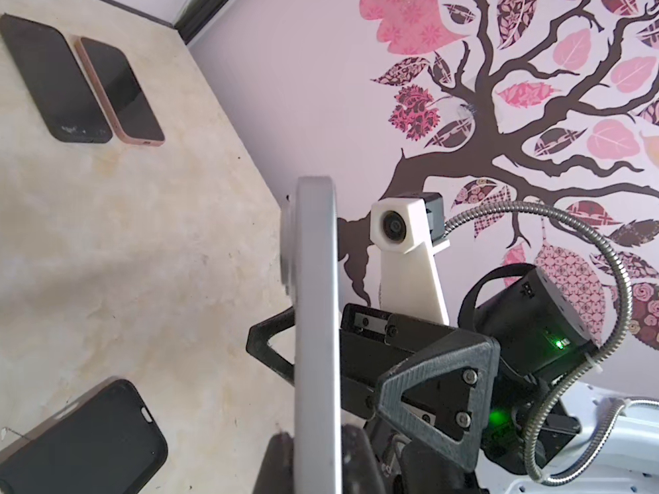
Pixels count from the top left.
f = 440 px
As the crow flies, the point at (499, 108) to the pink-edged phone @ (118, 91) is 55.9 cm.
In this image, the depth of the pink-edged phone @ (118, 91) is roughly 54.1 cm.
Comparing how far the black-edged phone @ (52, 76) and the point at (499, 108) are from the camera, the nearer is the black-edged phone @ (52, 76).
